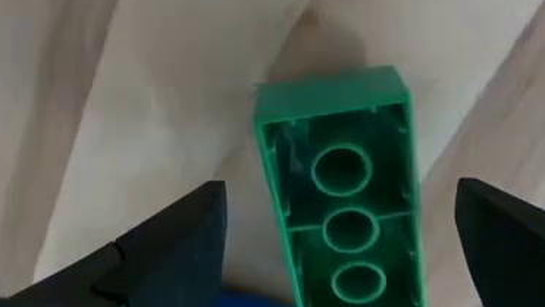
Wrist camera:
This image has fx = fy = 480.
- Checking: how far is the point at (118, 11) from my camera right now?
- The depth is 11.1 cm.
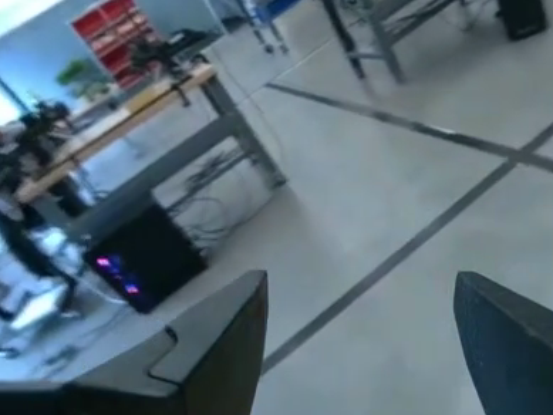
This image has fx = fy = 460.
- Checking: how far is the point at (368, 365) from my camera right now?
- The depth is 153.1 cm.
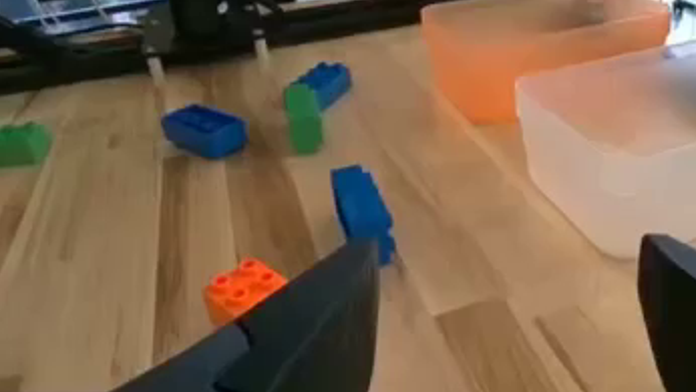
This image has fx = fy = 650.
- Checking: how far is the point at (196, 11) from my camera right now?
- The depth is 68.3 cm.
